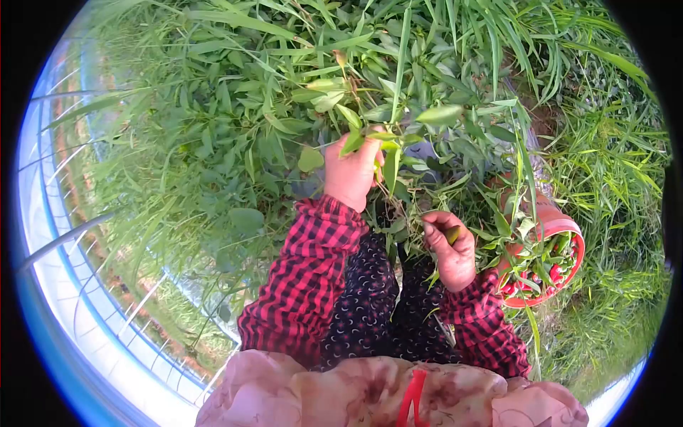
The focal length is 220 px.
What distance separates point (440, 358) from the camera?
35.1 cm

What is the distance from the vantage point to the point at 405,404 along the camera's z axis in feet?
0.387

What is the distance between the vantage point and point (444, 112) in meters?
0.197

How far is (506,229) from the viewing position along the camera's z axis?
12.08 inches

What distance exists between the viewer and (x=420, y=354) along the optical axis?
0.373 metres

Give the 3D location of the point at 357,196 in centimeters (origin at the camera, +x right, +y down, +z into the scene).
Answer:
(1.5, -2.1, 24.6)

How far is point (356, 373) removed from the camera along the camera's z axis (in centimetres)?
17.9

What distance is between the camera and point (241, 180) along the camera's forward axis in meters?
0.408

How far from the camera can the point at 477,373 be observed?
0.552 ft

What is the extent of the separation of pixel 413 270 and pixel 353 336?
267mm

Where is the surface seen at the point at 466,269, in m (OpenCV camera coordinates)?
(0.165, 0.073, 0.258)

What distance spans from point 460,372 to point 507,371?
4.32 inches

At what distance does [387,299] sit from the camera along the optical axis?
1.485 ft

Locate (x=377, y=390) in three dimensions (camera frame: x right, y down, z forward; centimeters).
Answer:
(3.5, 18.4, 17.4)
